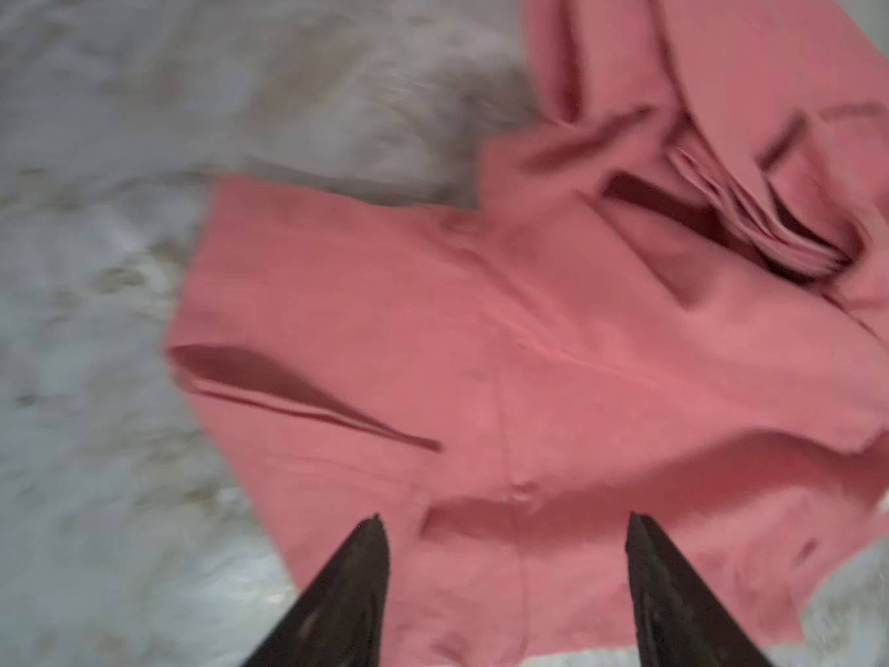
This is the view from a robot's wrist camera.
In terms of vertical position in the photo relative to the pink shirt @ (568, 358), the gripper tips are further down.
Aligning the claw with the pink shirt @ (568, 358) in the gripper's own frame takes 32mm to the right and 37mm down.
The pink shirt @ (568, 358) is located 129mm from the end effector's fingertips.
